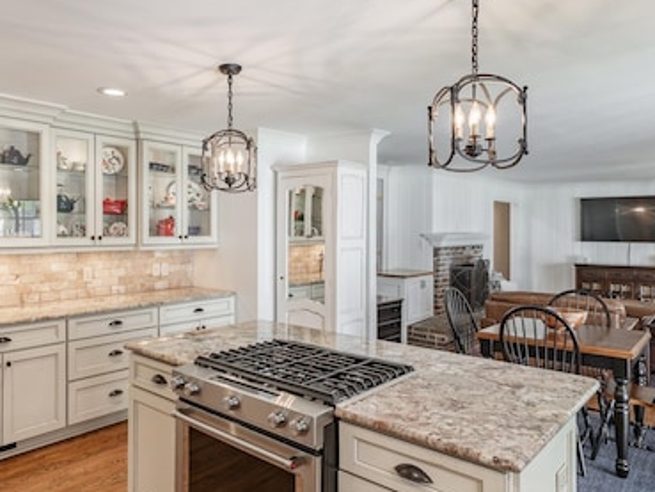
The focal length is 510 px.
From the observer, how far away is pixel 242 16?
7.04 feet

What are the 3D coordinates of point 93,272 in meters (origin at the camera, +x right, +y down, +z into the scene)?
(-2.01, 0.23, 4.14)

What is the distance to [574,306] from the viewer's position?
16.0 ft

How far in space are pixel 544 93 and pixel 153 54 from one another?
2570 millimetres

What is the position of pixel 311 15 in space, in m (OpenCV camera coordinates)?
(-0.08, -0.97, 2.16)

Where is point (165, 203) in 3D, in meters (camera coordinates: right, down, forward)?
(-1.45, -0.38, 4.40)

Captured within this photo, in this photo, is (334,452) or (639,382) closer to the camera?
(334,452)

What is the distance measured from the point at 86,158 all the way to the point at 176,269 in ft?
4.64

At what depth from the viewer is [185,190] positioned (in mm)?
4488

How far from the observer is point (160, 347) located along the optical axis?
240 centimetres

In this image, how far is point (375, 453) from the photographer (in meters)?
1.58

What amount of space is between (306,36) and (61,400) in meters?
2.84

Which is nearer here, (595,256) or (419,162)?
(419,162)

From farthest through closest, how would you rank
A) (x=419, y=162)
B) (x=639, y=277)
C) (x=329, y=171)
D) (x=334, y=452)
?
(x=639, y=277), (x=419, y=162), (x=329, y=171), (x=334, y=452)

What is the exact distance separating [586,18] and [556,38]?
229 mm

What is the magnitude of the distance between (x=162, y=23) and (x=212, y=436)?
1749 millimetres

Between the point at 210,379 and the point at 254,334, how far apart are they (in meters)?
0.79

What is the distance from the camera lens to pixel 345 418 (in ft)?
5.34

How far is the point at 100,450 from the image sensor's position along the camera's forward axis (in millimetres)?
3304

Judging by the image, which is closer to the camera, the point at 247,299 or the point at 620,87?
the point at 620,87

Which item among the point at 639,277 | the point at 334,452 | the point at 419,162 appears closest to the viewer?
the point at 334,452

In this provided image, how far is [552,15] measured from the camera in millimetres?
2317

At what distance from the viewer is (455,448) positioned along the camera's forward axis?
140cm
